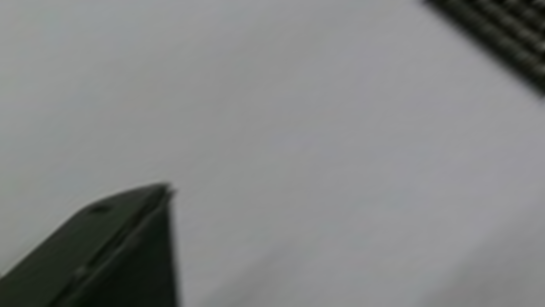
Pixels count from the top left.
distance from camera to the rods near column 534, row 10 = 15cm
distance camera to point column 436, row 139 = 14cm
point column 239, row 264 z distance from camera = 12cm
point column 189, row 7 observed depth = 15cm
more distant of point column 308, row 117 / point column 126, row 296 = point column 308, row 117
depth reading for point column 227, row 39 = 15cm
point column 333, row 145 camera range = 13cm
